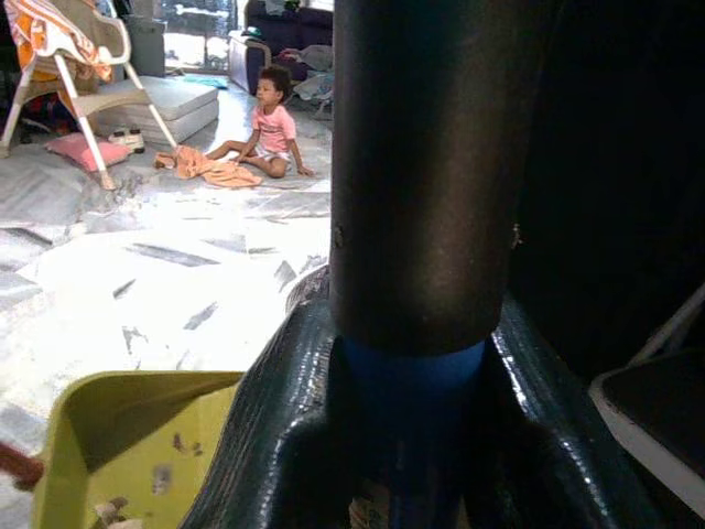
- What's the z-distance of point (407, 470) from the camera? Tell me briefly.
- I'd say 2.5 in.
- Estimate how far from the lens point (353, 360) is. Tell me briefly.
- Roughly 2.4 in from the viewpoint.
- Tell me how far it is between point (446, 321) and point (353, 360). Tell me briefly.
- About 0.5 in.
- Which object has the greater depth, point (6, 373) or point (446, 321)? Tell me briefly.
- Point (6, 373) is deeper.
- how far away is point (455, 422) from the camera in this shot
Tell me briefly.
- It's roughly 2.6 in from the lens.
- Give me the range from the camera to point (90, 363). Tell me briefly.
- Somewhere near 44.3 in.
